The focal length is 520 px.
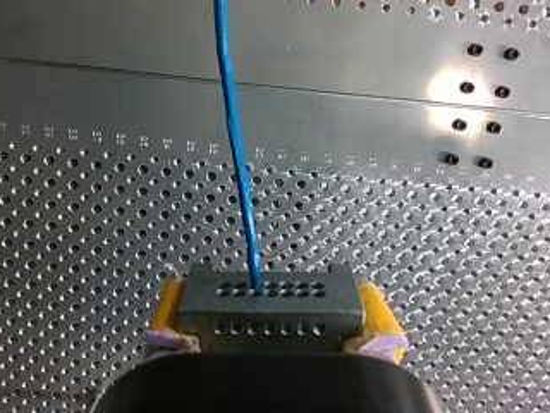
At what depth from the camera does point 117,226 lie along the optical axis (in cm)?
46.4

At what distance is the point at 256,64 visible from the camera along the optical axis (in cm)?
42.9

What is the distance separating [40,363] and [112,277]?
0.120m

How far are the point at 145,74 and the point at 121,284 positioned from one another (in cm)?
19.2

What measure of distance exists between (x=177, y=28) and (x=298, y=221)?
0.628ft

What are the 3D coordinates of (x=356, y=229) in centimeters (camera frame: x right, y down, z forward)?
(7.5, 2.1, 47.3)

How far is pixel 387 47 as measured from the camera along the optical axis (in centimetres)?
42.8

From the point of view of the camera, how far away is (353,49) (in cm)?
42.8

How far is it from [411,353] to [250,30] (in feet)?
1.112

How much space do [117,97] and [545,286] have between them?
42.5 centimetres

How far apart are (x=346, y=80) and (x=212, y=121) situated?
11.7 cm

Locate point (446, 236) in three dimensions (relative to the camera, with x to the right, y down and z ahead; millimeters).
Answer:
(157, 28, 477)

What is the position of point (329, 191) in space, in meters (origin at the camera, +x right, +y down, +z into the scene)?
(0.048, -0.013, 0.462)

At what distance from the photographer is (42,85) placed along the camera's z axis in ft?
1.402

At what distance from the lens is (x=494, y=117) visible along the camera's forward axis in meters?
0.448

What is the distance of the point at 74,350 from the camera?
49.9cm

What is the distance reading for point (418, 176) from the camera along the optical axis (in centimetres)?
46.0

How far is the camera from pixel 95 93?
43.1cm
